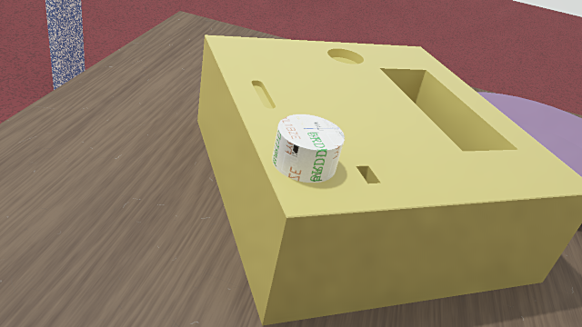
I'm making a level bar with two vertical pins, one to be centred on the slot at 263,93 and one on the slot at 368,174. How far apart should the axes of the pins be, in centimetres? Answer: 9 cm
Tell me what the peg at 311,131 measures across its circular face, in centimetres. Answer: 3 cm
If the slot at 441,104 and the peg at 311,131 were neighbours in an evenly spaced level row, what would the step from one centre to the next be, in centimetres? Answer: 14 cm
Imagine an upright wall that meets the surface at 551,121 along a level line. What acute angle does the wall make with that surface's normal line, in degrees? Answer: 14°
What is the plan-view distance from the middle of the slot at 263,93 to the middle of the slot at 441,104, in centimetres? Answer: 13 cm
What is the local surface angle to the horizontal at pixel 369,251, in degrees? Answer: 90°
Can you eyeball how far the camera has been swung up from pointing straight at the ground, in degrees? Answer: 56°
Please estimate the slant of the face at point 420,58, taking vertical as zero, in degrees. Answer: 90°
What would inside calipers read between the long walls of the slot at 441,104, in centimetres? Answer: 4 cm
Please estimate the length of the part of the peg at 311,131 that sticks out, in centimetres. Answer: 2 cm
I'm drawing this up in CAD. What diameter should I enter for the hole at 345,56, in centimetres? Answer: 3 cm
